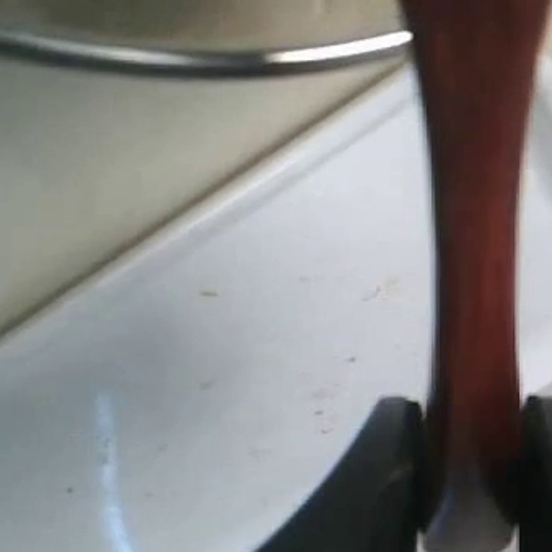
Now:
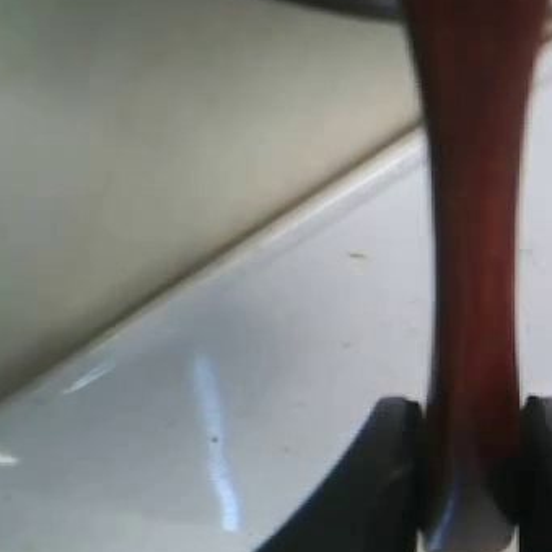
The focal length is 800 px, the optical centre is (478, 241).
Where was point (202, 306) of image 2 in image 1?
[56, 350]
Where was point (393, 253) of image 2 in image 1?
[255, 287]
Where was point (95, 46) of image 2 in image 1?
out of view
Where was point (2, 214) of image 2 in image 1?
out of view
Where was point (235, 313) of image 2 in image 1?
[92, 355]
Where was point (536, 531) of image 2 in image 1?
on the gripper
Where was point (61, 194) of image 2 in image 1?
out of view
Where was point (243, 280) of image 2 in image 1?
[98, 321]
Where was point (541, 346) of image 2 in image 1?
[418, 371]
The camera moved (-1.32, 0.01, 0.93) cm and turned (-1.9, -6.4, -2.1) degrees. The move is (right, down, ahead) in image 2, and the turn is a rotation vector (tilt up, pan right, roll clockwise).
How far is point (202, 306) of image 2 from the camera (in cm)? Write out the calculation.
In image 1: (56, 350)
Lens distortion: small
Corrected for the turn = (56, 350) rotated by (1.9, 6.4, 2.1) degrees = (163, 305)
Parallax in x = 163 - 202 = -39 px
Pixels from centre = 163 - 478 = -315 px
Depth = (focal length · move right - pixels from centre · move ahead) / parallax = (800 · (-1.32) - (-315) · 0.93) / (-39) = (-1056 - (-292.95)) / (-39) = -763.05 / (-39) = 19.6 cm
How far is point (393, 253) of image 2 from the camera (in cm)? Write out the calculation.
In image 1: (255, 287)
Lens distortion: small
Corrected for the turn = (255, 287) rotated by (1.9, 6.4, 2.1) degrees = (348, 253)
Parallax in x = 348 - 393 = -45 px
Pixels from centre = 348 - 478 = -130 px
Depth = (focal length · move right - pixels from centre · move ahead) / parallax = (800 · (-1.32) - (-130) · 0.93) / (-45) = (-1056 - (-120.9)) / (-45) = -935.1 / (-45) = 20.8 cm
